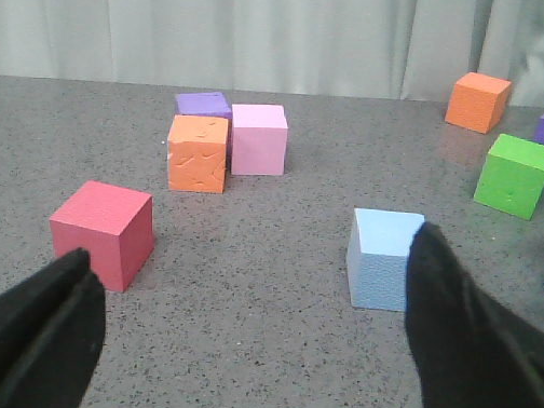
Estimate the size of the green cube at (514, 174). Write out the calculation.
Physical size ~ 8.1 cm
Edge pixels: (502, 211), (526, 141)
Size in pixels = sqrt((526 - 502)**2 + (211 - 141)**2) = 74 px
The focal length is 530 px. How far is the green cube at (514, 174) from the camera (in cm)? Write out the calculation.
Depth = focal length * physical size / size in pixels = 530 * 8.1 / 74 = 58.0 cm
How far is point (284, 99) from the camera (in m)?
0.800
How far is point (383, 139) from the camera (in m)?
0.704
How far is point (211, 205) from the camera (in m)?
0.551
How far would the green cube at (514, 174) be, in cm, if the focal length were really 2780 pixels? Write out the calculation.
Depth = focal length * physical size / size in pixels = 2780 * 8.1 / 74 = 304.3 cm
